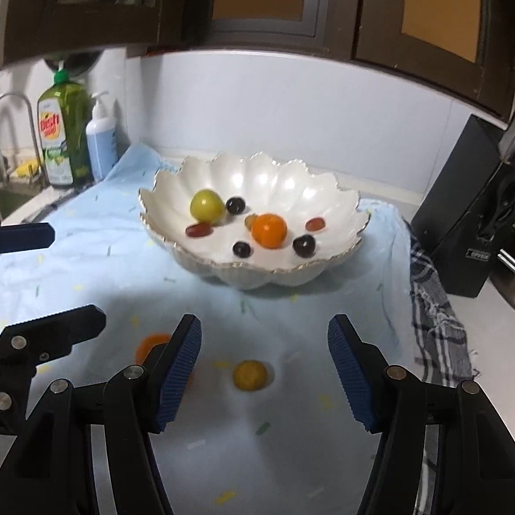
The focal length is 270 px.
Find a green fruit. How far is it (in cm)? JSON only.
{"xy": [206, 206], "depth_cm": 33.4}
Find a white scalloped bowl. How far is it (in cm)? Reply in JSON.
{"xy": [286, 190], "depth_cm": 42.1}
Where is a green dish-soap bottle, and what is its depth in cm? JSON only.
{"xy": [63, 104], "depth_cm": 34.0}
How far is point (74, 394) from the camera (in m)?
0.061
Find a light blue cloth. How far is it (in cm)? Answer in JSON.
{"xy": [103, 259], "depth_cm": 29.1}
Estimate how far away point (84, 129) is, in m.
0.399
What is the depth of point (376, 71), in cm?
33.0
